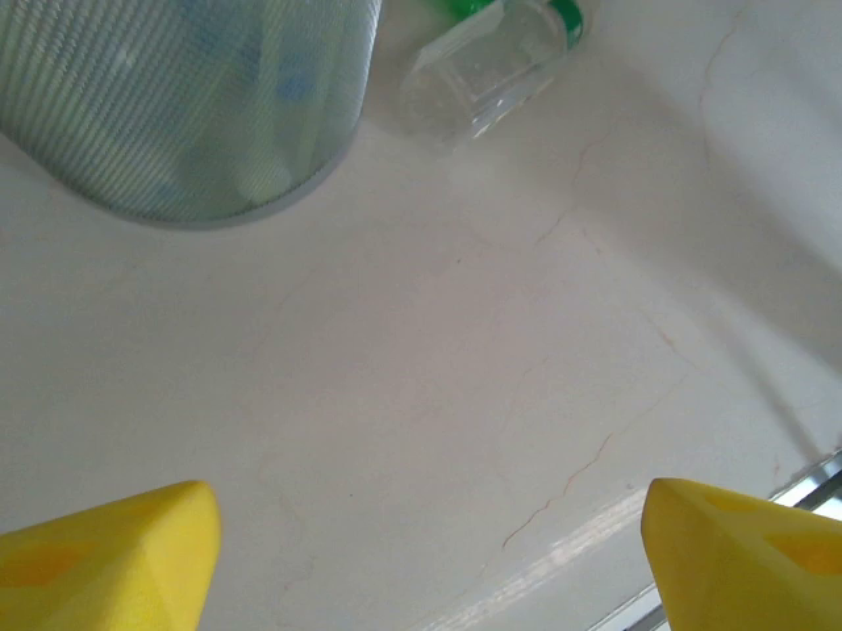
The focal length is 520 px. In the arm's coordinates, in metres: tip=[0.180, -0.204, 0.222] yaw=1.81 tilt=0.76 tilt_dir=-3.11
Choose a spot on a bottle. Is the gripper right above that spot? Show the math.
Bottle: pixel (497, 58)
Where the gripper would land: (358, 484)
Offset right in the image ≈ 0.093 m
Offset up in the image ≈ 0.296 m
Image right, in the arm's axes = (cos(yaw), sin(yaw)) = (cos(1.81), sin(1.81)) = (-0.237, 0.972)
Image up, in the arm's axes = (-sin(yaw), cos(yaw)) = (-0.972, -0.237)
Move = offset right · image right + offset up · image up = 0.093 · (-0.237, 0.972) + 0.296 · (-0.972, -0.237) = (-0.310, 0.020) m
New position = tip + move = (0.180, -0.204) + (-0.310, 0.020) = (-0.130, -0.184) m
Length of the move = √((-0.310)² + 0.020²) = 0.311 m
Lined up (within 0.02 m)? 0.311 ≥ 0.02, so no
